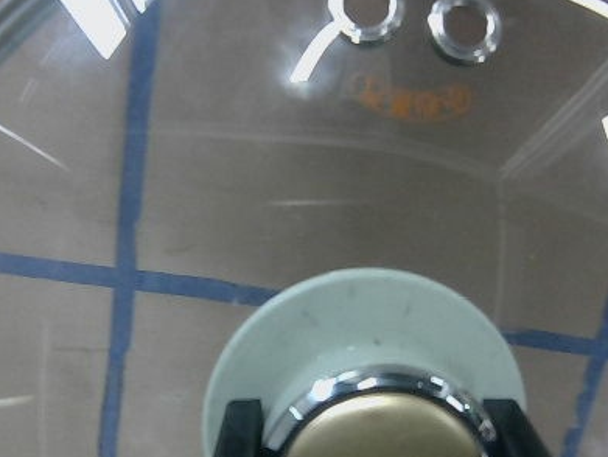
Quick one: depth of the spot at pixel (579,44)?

Its depth is about 31.4 cm.

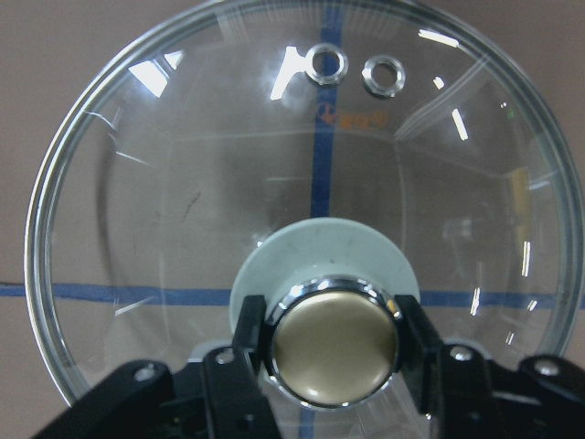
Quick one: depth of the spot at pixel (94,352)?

Its depth is about 24.3 cm.

